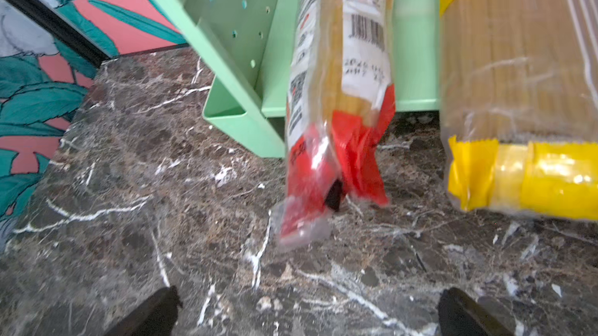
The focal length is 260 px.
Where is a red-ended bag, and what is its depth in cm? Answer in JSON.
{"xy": [336, 71], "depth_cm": 13.9}
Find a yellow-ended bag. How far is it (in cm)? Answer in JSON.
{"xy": [523, 71], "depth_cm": 12.1}
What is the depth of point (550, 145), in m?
0.10
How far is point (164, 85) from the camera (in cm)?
47.8
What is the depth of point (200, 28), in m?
0.15
